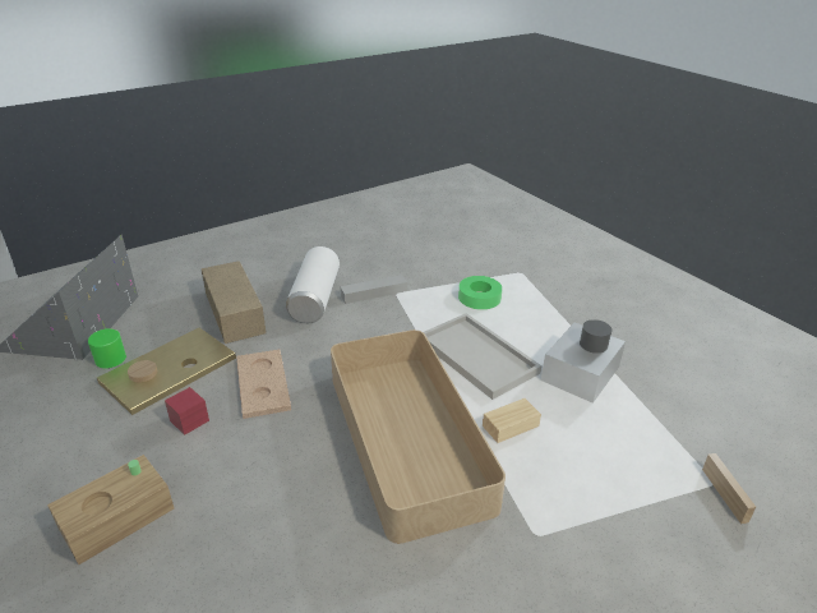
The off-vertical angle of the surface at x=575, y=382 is 0 degrees.
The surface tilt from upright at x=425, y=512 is 0 degrees.
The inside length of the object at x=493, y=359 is 13 centimetres.
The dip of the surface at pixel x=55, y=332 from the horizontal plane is 90 degrees.
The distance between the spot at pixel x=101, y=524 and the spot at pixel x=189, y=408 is 16 centimetres.
